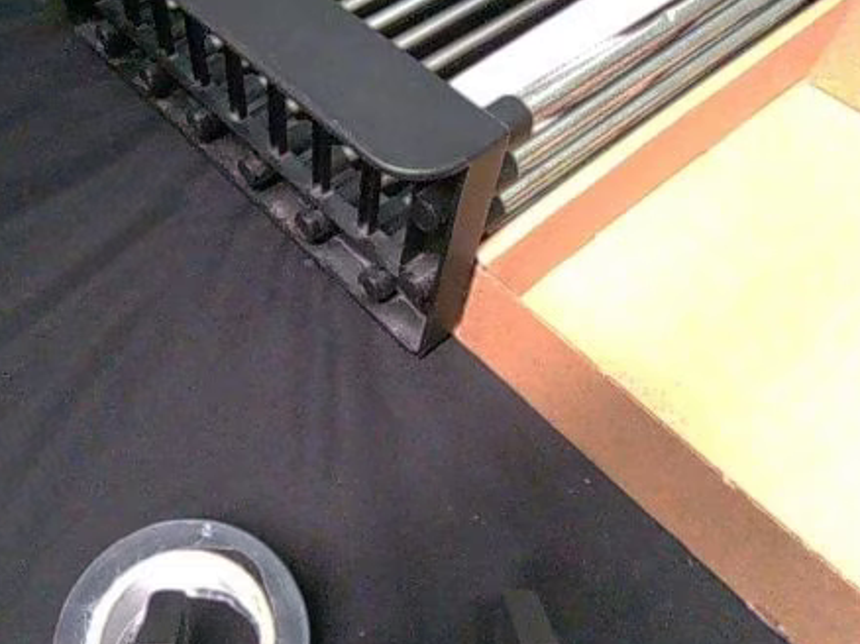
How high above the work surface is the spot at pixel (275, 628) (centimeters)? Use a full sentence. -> Relative to the work surface, the height of the spot at pixel (275, 628) is 2.4 centimetres.
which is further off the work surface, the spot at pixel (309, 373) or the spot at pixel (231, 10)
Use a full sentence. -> Of the spot at pixel (309, 373) and the spot at pixel (231, 10), the spot at pixel (231, 10) is higher.
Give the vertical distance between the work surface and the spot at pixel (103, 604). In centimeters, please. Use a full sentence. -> The spot at pixel (103, 604) is 2.3 centimetres above the work surface.
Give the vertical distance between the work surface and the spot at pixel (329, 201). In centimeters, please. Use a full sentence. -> Measured up from the work surface, the spot at pixel (329, 201) is at 1.8 centimetres.
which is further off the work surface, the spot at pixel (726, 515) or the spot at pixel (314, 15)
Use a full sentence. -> Of the spot at pixel (726, 515) and the spot at pixel (314, 15), the spot at pixel (314, 15) is higher.
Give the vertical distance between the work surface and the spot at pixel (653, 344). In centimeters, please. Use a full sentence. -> Relative to the work surface, the height of the spot at pixel (653, 344) is 0.0 centimetres.
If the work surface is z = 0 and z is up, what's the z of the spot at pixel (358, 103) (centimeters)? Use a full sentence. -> Relative to the work surface, the height of the spot at pixel (358, 103) is 8.7 centimetres.
